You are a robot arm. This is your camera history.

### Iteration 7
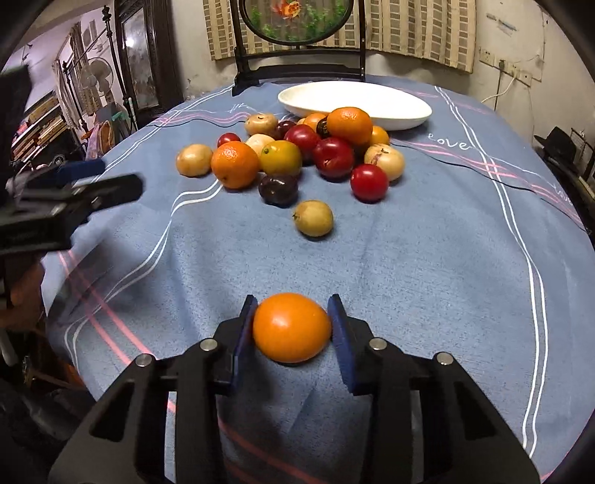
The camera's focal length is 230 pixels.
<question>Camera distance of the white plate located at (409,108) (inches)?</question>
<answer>Around 13 inches.</answer>
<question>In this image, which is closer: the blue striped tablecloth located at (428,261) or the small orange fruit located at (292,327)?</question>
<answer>The small orange fruit.</answer>
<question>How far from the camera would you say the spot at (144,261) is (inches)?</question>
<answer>Around 6 inches.</answer>
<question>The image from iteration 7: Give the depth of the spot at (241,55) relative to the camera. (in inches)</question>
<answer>Around 19 inches.</answer>
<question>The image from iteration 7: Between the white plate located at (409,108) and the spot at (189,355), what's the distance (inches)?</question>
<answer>Around 18 inches.</answer>

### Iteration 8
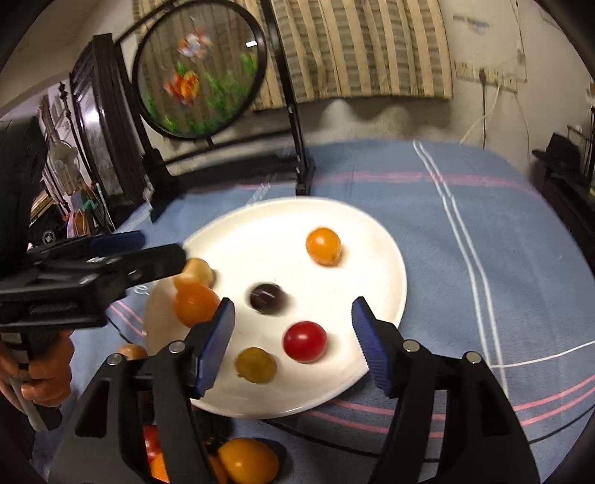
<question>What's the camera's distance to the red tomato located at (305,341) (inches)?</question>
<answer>Around 6 inches.</answer>
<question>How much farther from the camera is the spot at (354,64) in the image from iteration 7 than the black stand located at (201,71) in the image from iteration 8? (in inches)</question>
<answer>23 inches.</answer>
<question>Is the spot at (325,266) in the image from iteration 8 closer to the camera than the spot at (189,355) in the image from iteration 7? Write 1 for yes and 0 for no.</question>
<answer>0</answer>

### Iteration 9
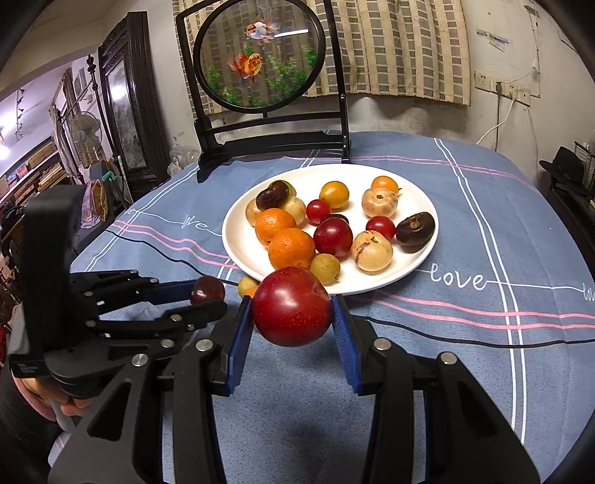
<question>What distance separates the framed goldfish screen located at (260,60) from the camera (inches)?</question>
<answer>Around 14 inches.</answer>
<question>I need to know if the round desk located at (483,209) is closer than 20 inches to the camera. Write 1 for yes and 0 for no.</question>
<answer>1</answer>
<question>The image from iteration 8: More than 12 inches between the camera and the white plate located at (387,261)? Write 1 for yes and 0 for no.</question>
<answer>0</answer>
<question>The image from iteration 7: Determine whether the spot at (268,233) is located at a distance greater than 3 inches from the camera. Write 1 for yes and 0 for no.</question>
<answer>1</answer>
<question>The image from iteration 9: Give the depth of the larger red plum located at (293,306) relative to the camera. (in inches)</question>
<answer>Around 4 inches.</answer>
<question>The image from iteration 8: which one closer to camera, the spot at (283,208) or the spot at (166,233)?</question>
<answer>The spot at (283,208).</answer>
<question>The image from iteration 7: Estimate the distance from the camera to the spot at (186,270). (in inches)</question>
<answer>Around 5 inches.</answer>
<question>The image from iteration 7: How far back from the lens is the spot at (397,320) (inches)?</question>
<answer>Around 4 inches.</answer>
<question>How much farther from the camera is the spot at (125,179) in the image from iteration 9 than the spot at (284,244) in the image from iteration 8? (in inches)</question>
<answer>47 inches.</answer>
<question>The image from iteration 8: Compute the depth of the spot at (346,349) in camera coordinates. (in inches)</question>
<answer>Around 6 inches.</answer>
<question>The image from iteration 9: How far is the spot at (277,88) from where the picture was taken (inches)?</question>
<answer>Around 16 inches.</answer>
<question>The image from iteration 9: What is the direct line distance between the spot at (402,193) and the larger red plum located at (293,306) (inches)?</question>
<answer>Around 10 inches.</answer>
